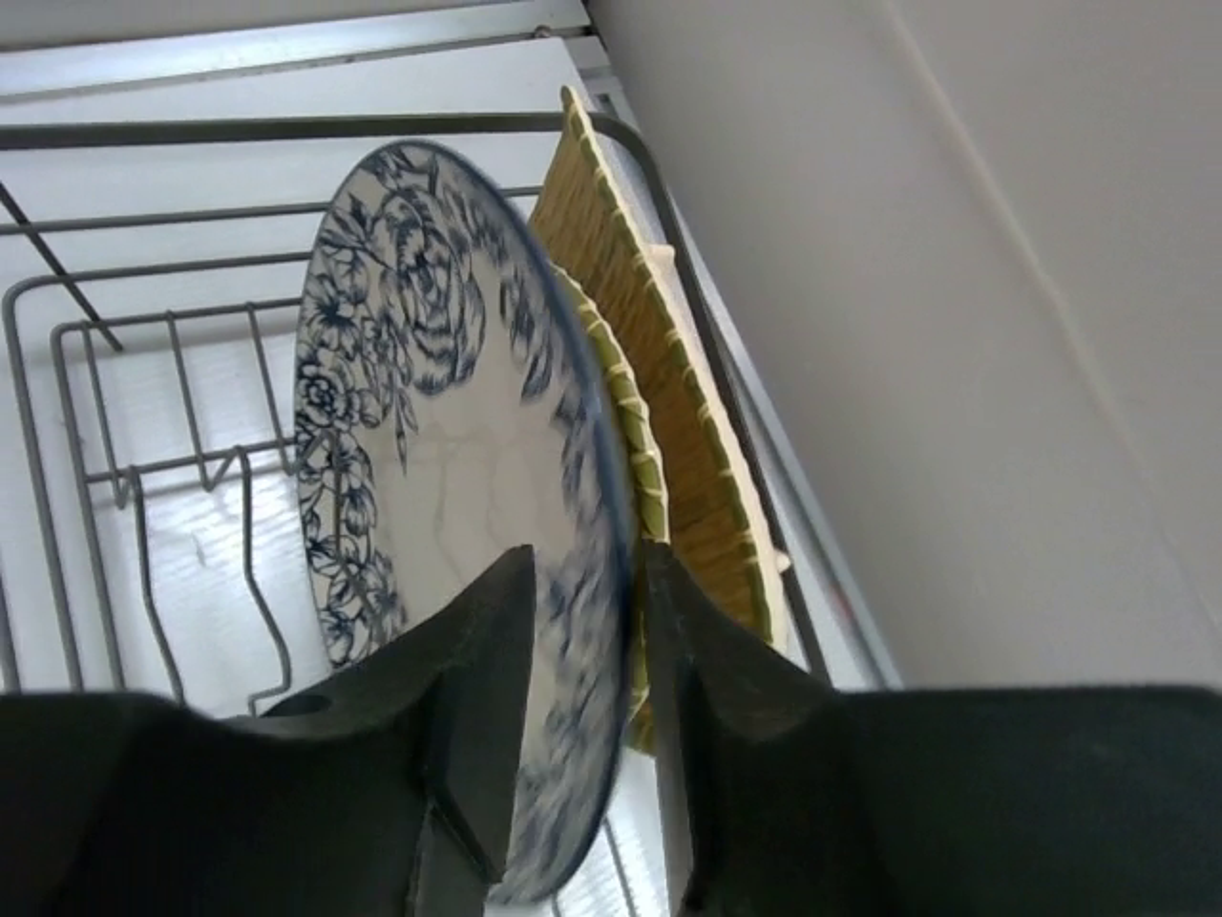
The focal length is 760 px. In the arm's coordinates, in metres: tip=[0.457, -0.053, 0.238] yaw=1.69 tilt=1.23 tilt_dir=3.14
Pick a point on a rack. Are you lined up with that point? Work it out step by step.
Rack: pixel (90, 344)
Where the gripper would land if lowered vertically: (581, 566)
Gap right in the picture ≈ -0.158 m
Gap up in the picture ≈ 0.119 m
Picture right, in the arm's axes = (cos(yaw), sin(yaw)) = (cos(1.69), sin(1.69)) = (-0.119, 0.993)
Picture up, in the arm's axes = (-sin(yaw), cos(yaw)) = (-0.993, -0.119)
Move = gap right × picture right + gap up × picture up = -0.158 × (-0.119, 0.993) + 0.119 × (-0.993, -0.119) = (-0.099, -0.171) m
Goal = tip + move = (0.457, -0.053) + (-0.099, -0.171) = (0.358, -0.224) m
Distance to move = √((-0.099)² + (-0.171)²) = 0.198 m
Lined up (within 0.02 m)? 0.198 ≥ 0.02, so no
